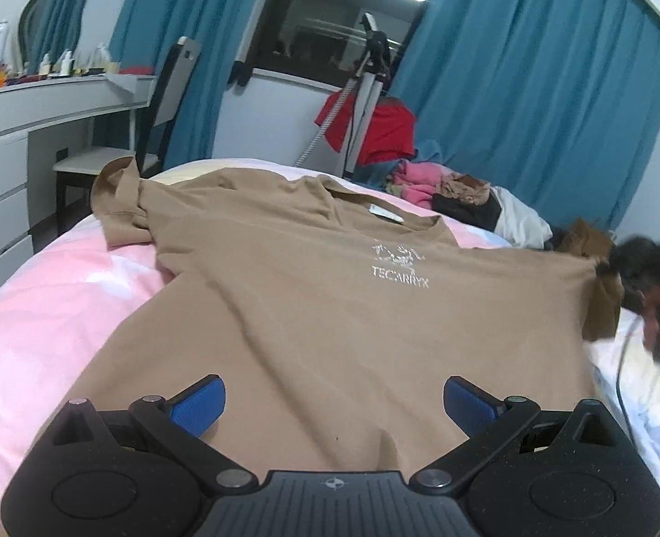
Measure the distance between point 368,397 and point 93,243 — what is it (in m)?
0.274

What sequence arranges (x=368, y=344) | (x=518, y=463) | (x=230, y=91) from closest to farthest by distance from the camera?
(x=518, y=463)
(x=368, y=344)
(x=230, y=91)

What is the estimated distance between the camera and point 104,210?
312mm

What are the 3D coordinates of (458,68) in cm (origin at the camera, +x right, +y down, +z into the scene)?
(58.1, -93.1, 130.5)

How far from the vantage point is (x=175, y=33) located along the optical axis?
1246 mm

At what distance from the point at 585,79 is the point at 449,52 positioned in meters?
0.796

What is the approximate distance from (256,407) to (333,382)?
0.182ft

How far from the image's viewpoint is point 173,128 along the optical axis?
4.243 feet

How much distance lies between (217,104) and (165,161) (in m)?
0.371

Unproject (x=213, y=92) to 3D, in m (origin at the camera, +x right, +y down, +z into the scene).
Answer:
(-0.537, -0.823, 1.377)

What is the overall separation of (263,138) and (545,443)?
1.686 meters

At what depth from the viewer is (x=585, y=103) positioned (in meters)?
1.276

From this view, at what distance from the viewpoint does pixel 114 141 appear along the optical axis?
140.6 cm

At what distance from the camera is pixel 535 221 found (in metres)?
1.132

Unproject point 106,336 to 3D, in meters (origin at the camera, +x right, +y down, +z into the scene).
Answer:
(-0.144, 0.041, 0.183)

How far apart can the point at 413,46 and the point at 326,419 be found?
5.131ft

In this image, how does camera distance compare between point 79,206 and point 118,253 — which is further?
point 79,206

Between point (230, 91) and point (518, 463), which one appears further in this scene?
point (230, 91)

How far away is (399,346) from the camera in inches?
10.42

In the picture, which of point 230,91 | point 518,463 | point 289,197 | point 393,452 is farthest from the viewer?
point 230,91

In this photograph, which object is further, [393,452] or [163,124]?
[163,124]

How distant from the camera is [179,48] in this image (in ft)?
2.864

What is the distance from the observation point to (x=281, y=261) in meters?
0.305
